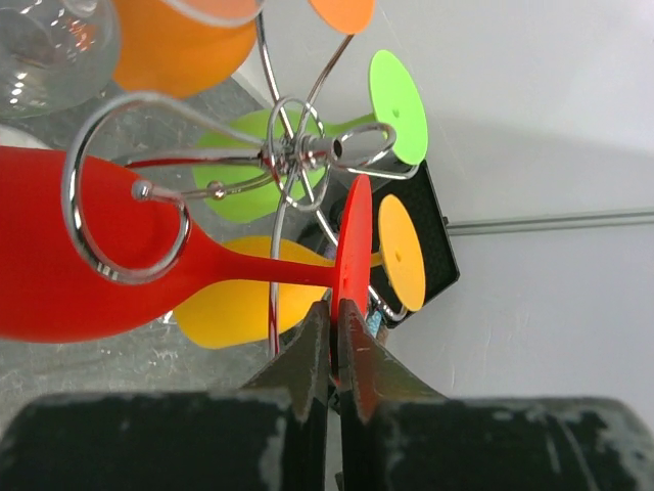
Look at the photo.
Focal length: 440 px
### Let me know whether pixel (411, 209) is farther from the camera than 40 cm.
Yes

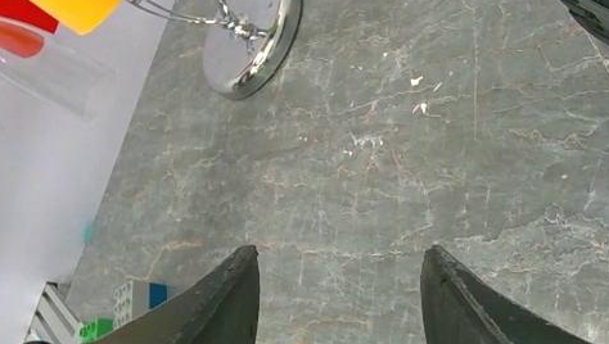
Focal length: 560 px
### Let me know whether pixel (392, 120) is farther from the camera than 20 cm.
Yes

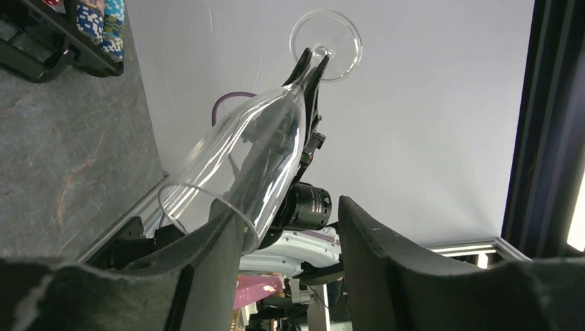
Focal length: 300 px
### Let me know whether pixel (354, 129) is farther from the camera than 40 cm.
Yes

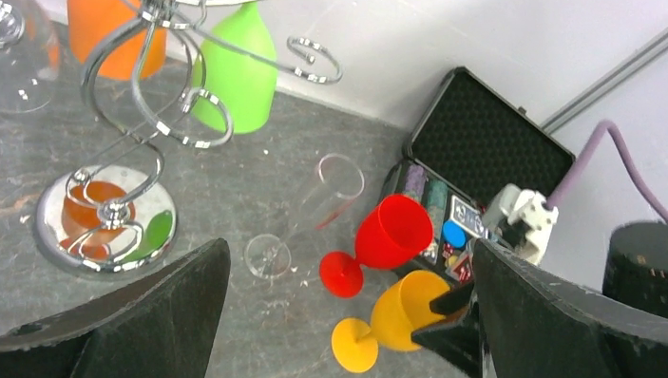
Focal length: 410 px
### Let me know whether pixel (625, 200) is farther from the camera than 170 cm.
No

